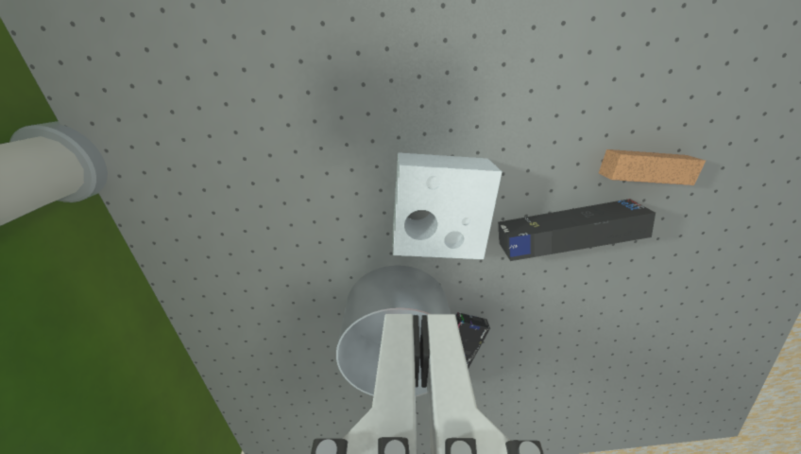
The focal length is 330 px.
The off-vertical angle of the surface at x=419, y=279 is 1°.
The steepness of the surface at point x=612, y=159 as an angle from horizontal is 90°.
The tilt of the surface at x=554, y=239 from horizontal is 0°.
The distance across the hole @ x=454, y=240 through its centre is 24 millimetres.
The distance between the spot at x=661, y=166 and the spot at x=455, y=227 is 255 millimetres.
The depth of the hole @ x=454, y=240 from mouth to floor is 13 millimetres.
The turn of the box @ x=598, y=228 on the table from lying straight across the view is 10°.
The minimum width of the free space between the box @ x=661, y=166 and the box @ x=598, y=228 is 31 millimetres.
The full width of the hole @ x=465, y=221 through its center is 10 millimetres.
